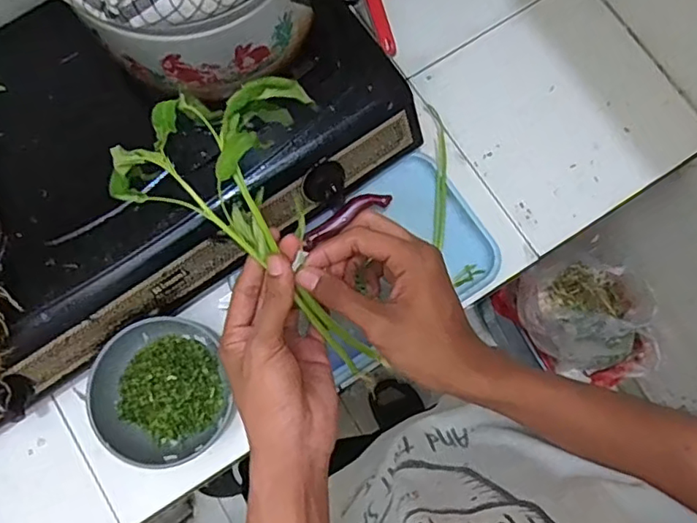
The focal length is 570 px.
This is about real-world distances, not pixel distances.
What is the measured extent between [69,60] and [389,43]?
14.87 inches

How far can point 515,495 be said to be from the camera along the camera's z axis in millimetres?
354

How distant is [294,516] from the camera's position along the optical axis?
13.84 inches

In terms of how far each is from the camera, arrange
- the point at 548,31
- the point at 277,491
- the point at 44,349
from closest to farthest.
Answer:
the point at 277,491 → the point at 44,349 → the point at 548,31

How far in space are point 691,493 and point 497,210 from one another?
0.433 metres

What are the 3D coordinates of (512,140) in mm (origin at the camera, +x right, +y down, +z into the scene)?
(218, -161, 753)

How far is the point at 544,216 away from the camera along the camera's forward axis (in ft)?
2.388

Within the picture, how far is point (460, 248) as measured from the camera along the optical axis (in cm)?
71.5

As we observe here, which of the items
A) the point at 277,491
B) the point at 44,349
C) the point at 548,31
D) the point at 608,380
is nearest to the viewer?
the point at 277,491

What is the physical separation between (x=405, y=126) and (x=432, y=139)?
3.12 inches

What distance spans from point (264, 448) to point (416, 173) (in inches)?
17.91

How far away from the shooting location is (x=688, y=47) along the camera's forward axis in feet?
2.346

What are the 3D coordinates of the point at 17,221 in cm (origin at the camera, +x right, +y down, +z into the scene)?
(-35.2, -4.2, 60.2)

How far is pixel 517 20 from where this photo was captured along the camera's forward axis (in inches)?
30.90

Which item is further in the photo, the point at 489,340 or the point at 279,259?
the point at 489,340

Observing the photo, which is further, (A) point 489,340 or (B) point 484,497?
(A) point 489,340

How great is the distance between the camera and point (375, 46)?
2.127 feet

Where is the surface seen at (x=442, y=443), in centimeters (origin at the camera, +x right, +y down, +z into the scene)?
(7.1, 13.8, 42.7)

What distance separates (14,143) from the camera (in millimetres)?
624

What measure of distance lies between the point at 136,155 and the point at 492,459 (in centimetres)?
31.8

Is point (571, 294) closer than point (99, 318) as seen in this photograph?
No

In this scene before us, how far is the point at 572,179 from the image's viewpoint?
737 millimetres

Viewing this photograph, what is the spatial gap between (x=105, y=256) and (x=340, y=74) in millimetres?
324
